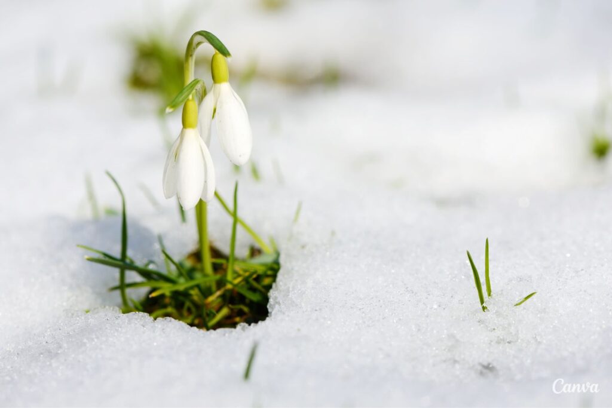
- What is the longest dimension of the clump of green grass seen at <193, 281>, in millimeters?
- I'd guess 54 mm.
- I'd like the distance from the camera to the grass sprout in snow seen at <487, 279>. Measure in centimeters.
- Around 25.3 cm.
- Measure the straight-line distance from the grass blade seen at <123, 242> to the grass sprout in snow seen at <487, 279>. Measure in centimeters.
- Close to 10.1 cm.
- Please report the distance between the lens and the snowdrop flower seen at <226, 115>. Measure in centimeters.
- Roughly 24.0 cm.
